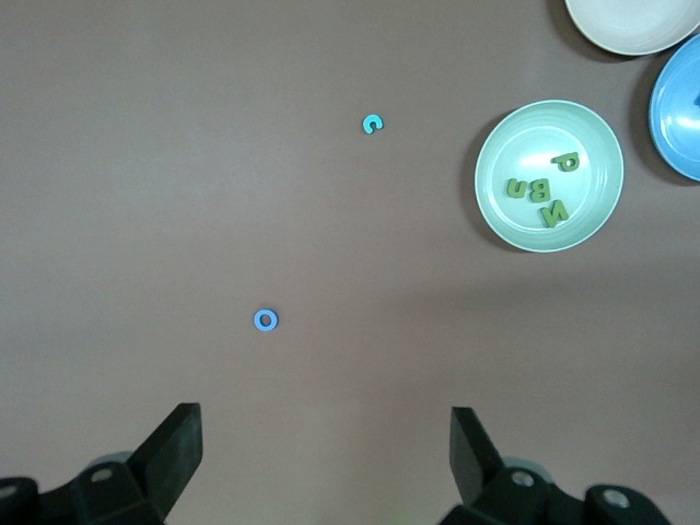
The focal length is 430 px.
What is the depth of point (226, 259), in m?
0.601
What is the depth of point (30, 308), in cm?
61.4
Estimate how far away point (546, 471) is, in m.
0.653
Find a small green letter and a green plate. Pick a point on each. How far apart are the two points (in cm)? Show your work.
Small green letter: pixel (558, 213), depth ≈ 57.9 cm
Green plate: pixel (548, 181), depth ≈ 57.7 cm
Difference across the image ≈ 4.7 cm
Depth difference = 57.9 − 57.7 = 0.2 cm
Distance = √(difference across the image² + depth difference²) = √(4.7² + 0.2²) = 4.7 cm
